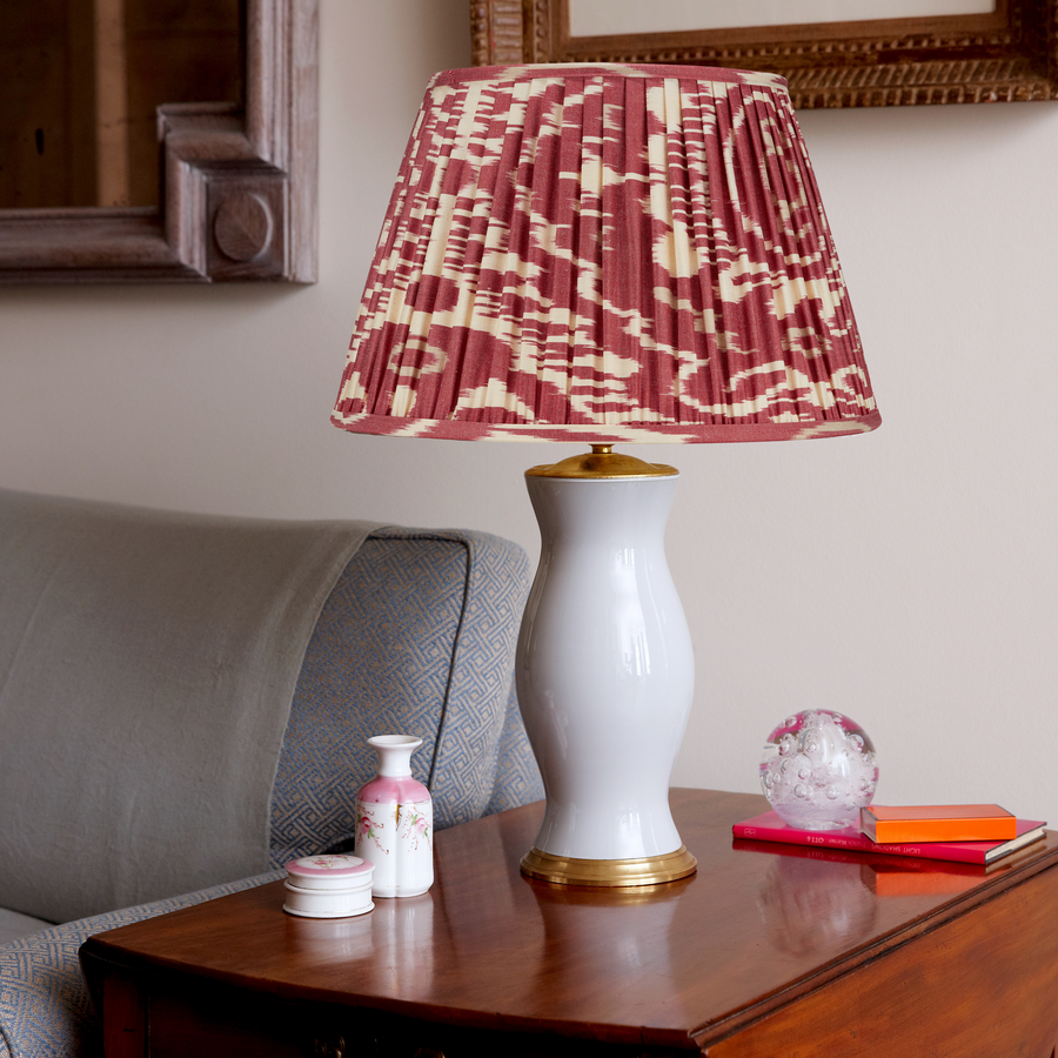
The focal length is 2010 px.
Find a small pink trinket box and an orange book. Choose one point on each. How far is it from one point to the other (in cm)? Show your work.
Small pink trinket box: at (328, 886), depth ≈ 141.4 cm
Orange book: at (937, 823), depth ≈ 153.7 cm
Offset across the image ≈ 45.4 cm
Depth offset = 153.7 - 141.4 = 12.3 cm
Distance = √(offset across the image² + depth offset²) = √(45.4² + 12.3²) = 47.0 cm
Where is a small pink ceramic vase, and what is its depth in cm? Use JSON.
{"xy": [396, 821], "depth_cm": 146.2}
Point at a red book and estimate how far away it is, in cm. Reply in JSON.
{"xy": [863, 843], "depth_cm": 155.5}
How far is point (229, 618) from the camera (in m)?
1.770
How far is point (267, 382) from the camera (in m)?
2.112
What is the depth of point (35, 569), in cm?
191.5
